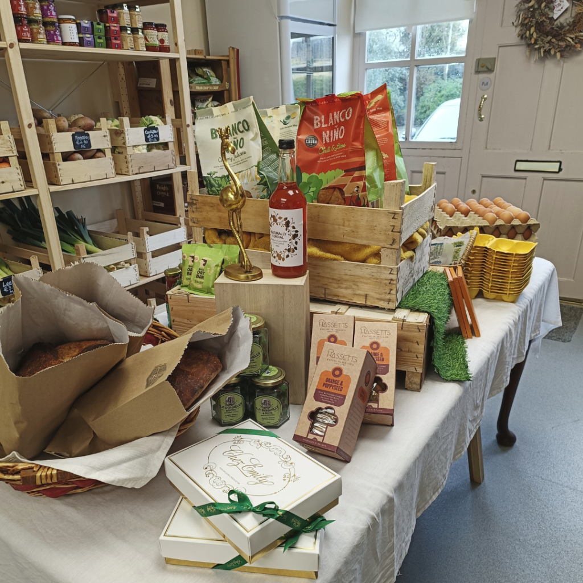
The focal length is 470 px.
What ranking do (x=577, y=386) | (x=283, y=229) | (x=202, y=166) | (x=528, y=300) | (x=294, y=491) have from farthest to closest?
(x=577, y=386) → (x=528, y=300) → (x=202, y=166) → (x=283, y=229) → (x=294, y=491)

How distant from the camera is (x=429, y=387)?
106 centimetres

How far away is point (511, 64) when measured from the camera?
320cm

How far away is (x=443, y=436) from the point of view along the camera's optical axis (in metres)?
0.99

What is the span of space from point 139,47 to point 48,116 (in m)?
0.54

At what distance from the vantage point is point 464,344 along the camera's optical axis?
1184mm

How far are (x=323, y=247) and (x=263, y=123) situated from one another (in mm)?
339

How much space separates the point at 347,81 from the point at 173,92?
1680 mm

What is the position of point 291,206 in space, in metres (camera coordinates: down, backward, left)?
(-0.17, -0.96, 0.00)

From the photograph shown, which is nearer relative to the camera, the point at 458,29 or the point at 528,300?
the point at 528,300

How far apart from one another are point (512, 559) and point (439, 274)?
95cm

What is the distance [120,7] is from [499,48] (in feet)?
8.17

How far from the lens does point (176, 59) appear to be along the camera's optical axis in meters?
2.37

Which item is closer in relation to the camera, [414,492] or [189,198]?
[414,492]

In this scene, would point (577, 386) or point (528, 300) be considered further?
point (577, 386)

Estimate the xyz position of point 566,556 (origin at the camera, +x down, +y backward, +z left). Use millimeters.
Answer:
(834, -1476, -865)

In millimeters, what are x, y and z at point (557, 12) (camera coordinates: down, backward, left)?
(-1726, -2898, -1645)

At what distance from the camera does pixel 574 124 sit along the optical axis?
3.12 metres

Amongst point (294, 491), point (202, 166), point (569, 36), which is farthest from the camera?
point (569, 36)

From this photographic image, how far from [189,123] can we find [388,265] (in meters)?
1.78

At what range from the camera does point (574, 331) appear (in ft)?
9.80

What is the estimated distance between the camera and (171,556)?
634 mm

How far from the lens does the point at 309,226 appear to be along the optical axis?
114 centimetres
